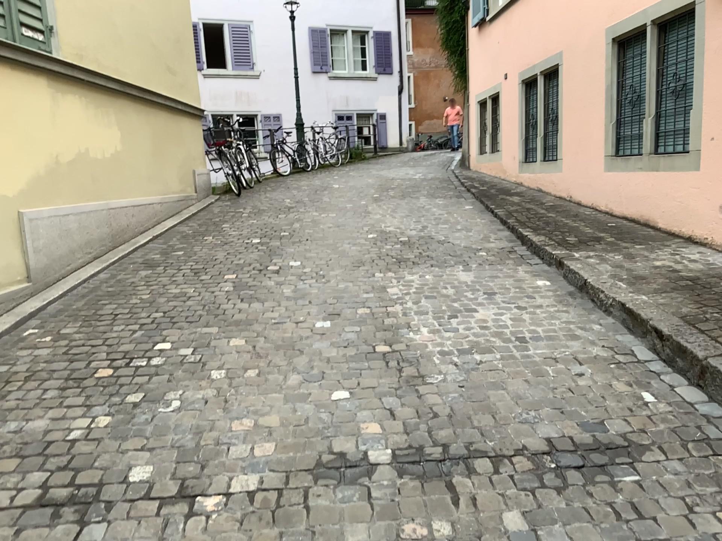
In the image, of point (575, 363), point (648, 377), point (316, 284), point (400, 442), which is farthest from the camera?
point (316, 284)

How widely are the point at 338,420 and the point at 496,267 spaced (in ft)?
8.52

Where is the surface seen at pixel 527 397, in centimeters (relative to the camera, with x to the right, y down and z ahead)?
(79, 58, 274)

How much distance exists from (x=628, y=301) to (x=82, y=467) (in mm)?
2958

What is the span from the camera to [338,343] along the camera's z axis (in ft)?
11.2

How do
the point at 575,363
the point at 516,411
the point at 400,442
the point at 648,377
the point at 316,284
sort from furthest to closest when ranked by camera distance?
1. the point at 316,284
2. the point at 575,363
3. the point at 648,377
4. the point at 516,411
5. the point at 400,442

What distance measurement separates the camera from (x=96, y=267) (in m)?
4.88

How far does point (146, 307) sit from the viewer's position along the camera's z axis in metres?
4.12

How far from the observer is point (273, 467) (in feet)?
7.53

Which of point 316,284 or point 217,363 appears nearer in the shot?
point 217,363

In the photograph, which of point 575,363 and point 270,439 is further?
point 575,363

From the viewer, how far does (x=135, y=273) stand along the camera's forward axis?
488 cm

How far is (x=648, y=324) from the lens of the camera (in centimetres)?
325

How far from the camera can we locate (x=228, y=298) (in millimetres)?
4238

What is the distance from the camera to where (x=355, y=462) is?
2.31 m

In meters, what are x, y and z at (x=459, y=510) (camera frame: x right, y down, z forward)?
(0.35, 0.81, 2.03)

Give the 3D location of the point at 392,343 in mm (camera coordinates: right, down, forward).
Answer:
(209, 412, 3387)

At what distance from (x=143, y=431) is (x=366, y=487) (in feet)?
3.40

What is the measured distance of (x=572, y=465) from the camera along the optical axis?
7.35 feet

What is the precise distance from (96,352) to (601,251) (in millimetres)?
3772

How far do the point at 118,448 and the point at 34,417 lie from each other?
22.2 inches

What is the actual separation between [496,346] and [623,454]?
3.49 feet
